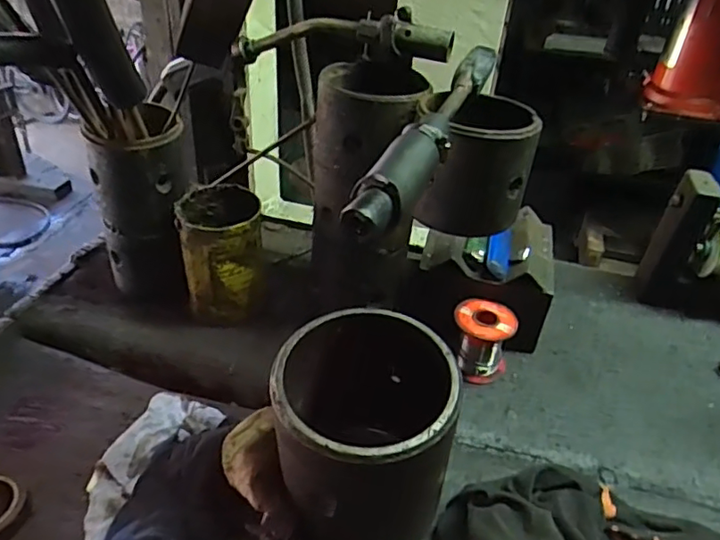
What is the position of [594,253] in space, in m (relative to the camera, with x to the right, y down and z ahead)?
(0.370, -0.027, 0.900)

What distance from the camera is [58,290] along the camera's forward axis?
570 millimetres

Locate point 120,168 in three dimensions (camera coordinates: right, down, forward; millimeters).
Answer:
(-197, -84, 470)

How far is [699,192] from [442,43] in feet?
0.937

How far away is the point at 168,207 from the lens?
1.633ft

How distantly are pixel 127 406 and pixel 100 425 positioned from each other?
0.079ft

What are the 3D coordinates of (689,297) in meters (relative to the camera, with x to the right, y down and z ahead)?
(0.347, 0.029, 0.602)

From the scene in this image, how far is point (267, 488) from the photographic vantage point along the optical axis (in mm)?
375

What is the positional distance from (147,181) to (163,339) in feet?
0.503

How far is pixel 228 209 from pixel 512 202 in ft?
0.894

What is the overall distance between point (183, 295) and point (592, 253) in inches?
25.46

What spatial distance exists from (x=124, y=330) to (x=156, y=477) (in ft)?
0.582

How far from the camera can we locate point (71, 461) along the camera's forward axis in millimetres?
433

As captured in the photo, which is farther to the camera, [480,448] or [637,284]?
[637,284]

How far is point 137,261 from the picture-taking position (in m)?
0.531

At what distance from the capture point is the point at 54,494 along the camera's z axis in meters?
0.408

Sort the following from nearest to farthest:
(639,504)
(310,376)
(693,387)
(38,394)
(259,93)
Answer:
(310,376) < (639,504) < (38,394) < (693,387) < (259,93)

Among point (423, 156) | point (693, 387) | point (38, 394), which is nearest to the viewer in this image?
point (423, 156)

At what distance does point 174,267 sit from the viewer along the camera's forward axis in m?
0.529

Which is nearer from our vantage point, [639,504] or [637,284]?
[639,504]

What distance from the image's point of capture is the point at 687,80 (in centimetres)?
75.0

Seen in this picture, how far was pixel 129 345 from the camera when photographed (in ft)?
1.743

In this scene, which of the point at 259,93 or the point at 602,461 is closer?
the point at 602,461
